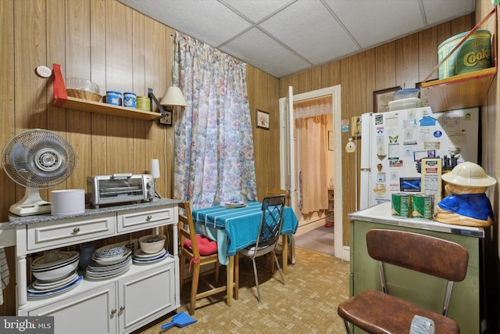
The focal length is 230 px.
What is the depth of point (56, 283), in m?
1.355
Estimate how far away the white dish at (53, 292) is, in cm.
132.8
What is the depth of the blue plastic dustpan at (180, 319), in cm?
176.2
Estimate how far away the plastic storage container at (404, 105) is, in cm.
183.8
